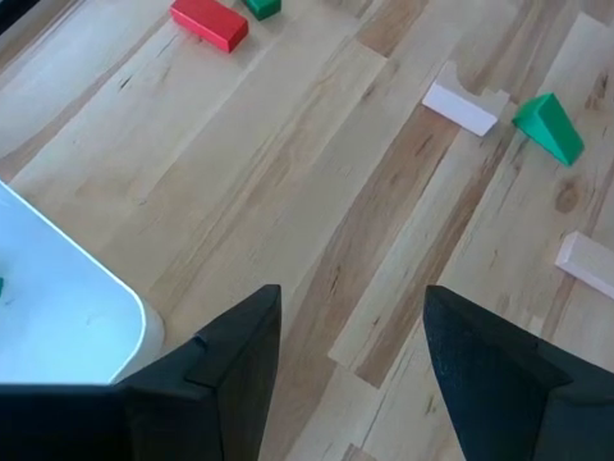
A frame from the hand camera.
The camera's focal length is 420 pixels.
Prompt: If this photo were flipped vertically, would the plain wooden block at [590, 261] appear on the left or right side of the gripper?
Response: Right

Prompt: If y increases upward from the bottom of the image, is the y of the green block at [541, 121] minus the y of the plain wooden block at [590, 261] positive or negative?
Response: Positive

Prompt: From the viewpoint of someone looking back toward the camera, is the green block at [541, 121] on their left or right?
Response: Left

